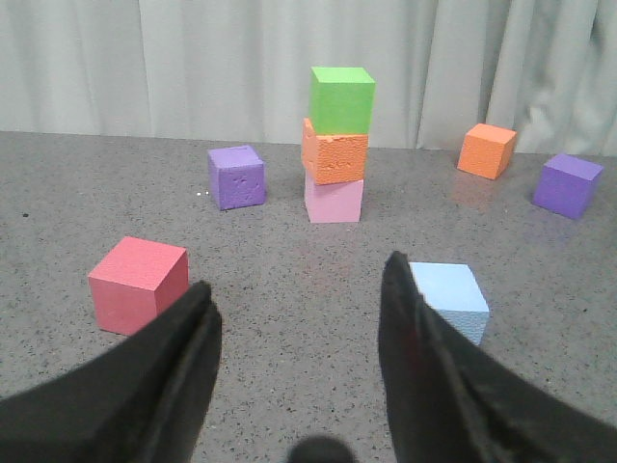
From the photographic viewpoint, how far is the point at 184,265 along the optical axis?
1.421 feet

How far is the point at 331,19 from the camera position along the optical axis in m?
0.69

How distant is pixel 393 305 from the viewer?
0.11m

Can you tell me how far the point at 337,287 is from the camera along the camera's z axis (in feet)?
1.60

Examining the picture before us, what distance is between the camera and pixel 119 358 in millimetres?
79

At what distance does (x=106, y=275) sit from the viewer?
39.2 centimetres

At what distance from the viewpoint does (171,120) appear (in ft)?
2.53

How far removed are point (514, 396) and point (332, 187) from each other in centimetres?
49.9

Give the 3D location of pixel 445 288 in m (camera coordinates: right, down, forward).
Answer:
(0.117, 0.067, 0.407)

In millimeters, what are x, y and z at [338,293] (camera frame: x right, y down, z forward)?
(30, 85, 482)

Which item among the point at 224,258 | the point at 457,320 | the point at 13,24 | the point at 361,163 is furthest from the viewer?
the point at 13,24

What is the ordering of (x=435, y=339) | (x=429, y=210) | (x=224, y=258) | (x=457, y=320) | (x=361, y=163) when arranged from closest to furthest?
(x=435, y=339) < (x=457, y=320) < (x=224, y=258) < (x=361, y=163) < (x=429, y=210)

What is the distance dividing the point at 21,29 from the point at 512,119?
2.526 feet

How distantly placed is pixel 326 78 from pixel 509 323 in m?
0.31

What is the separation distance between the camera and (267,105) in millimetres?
765

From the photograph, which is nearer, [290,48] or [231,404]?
[231,404]

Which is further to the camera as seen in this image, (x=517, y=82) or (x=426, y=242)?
(x=517, y=82)

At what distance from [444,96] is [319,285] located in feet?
1.39

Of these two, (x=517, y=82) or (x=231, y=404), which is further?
(x=517, y=82)

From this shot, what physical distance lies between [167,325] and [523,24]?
0.76 metres

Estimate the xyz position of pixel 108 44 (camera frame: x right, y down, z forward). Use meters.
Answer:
(-0.297, -0.244, 0.705)

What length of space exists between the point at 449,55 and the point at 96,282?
23.10 inches

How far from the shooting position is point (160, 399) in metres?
0.08
